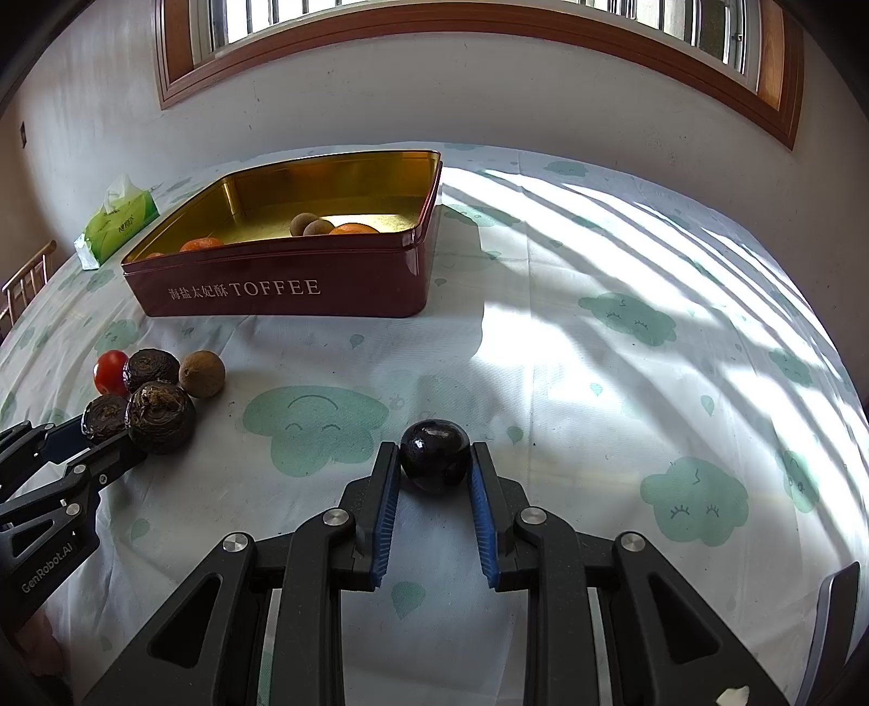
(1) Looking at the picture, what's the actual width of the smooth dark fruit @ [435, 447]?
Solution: 2.4 centimeters
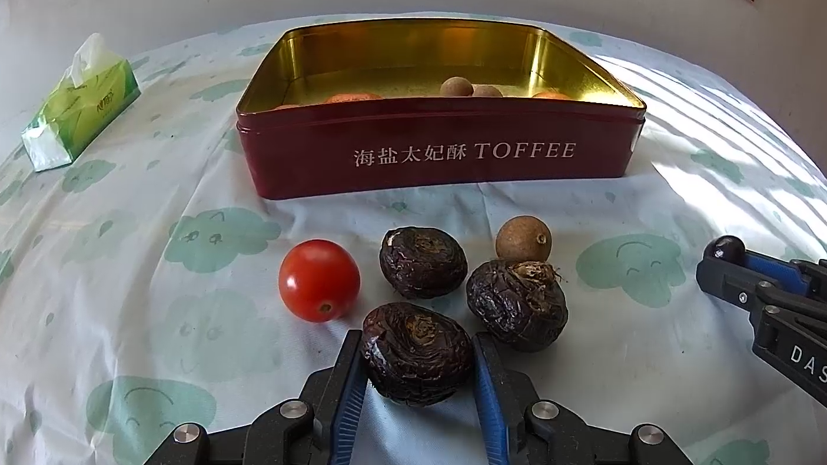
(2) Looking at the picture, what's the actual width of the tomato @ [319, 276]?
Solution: 3.0 centimeters
